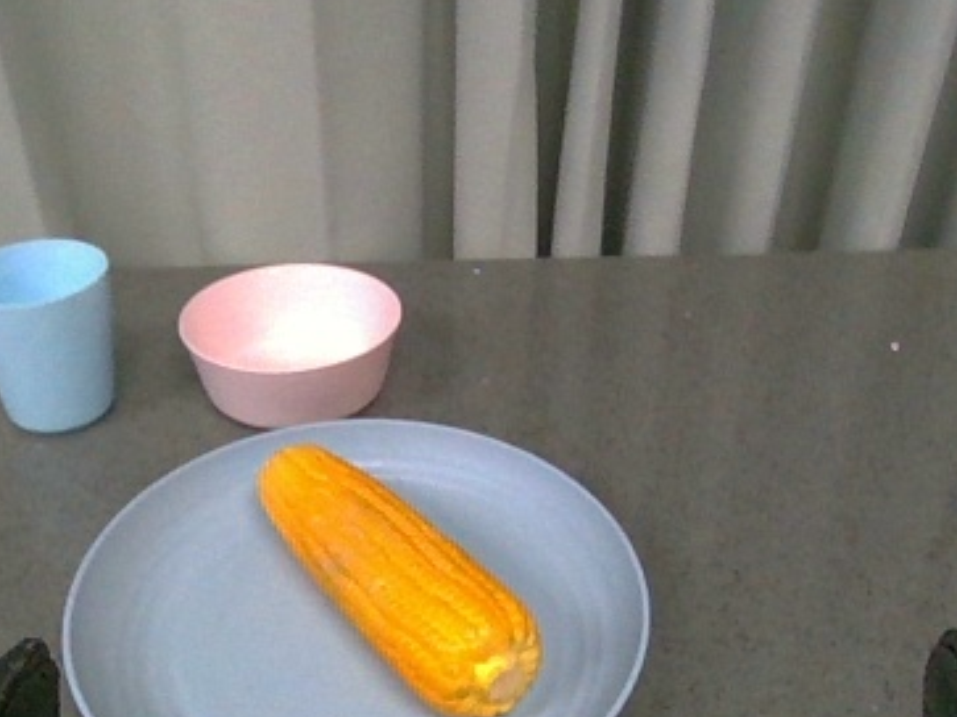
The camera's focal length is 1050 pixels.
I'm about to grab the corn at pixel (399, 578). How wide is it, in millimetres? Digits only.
48
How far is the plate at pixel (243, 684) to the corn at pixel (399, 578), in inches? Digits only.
3
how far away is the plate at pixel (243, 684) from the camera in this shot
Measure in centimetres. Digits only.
40
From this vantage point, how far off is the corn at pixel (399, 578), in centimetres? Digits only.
39
